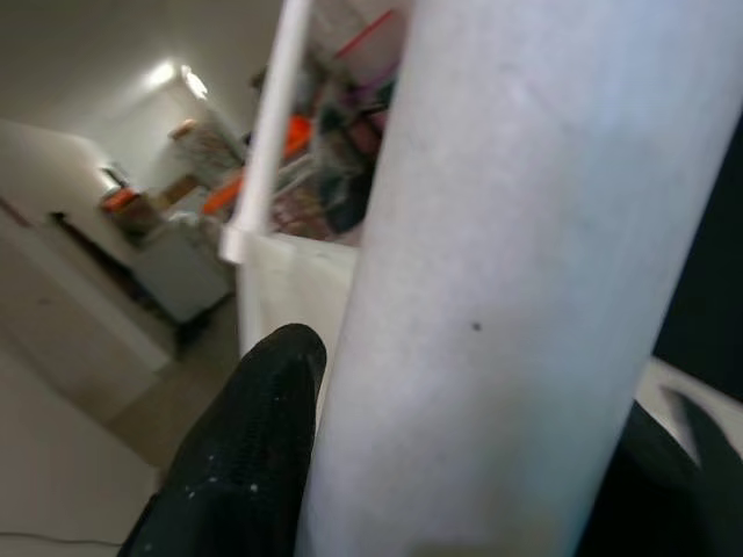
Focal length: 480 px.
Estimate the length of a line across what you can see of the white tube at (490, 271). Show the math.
True size ~ 3.9 cm
Opposite edges: (364, 242), (662, 311)
Apparent size = sqrt((662 - 364)**2 + (311 - 242)**2) = 306 px
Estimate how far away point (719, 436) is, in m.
0.059
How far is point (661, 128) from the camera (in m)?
0.053
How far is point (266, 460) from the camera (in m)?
0.060
